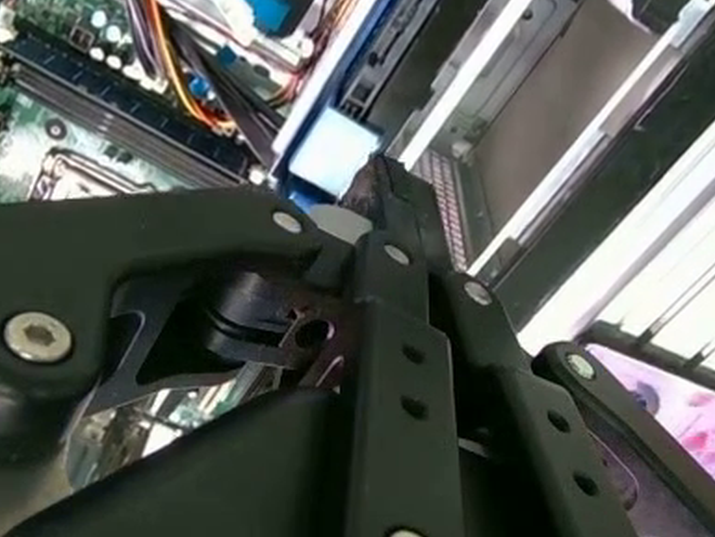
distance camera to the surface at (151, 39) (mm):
319
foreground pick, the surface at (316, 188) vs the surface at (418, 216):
surface at (418, 216)
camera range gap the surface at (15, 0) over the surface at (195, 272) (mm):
256
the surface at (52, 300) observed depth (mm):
78
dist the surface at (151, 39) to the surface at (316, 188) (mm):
125
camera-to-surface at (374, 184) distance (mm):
158
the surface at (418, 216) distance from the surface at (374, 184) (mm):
13
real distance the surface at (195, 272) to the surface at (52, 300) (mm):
26
